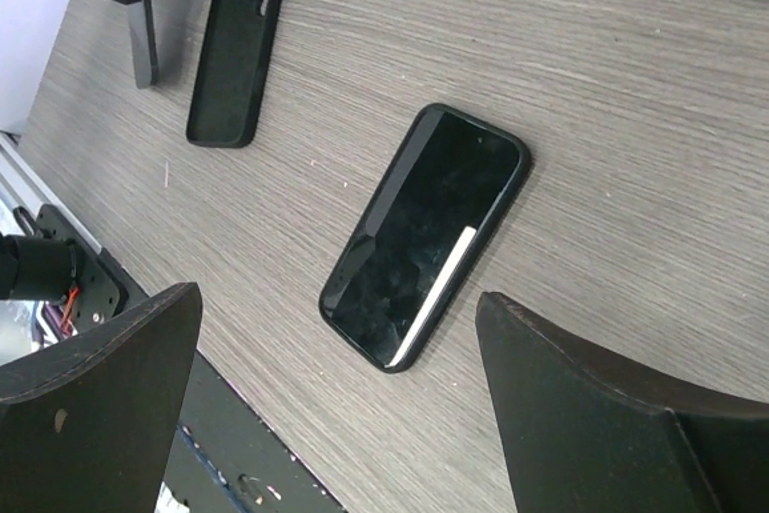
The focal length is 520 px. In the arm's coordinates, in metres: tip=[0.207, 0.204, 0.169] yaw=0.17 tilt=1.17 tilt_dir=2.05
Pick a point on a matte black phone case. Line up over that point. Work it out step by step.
Matte black phone case: pixel (238, 33)
Going straight down, the gripper lands at: (512, 321)
Error right in the image: about -0.206 m
Error up in the image: about 0.235 m
Image right, in the arm's axes = (cos(yaw), sin(yaw)) = (cos(0.17), sin(0.17)) = (0.986, 0.169)
Image up, in the arm's axes = (-sin(yaw), cos(yaw)) = (-0.169, 0.986)
Move = error right * image right + error up * image up = -0.206 * (0.986, 0.169) + 0.235 * (-0.169, 0.986) = (-0.243, 0.197) m
New position = tip + move = (0.207, 0.204) + (-0.243, 0.197) = (-0.036, 0.401) m
Length of the move = sqrt((-0.243)^2 + 0.197^2) = 0.313 m
Lined up before the move (within 0.02 m)? 0.313 >= 0.02, so no
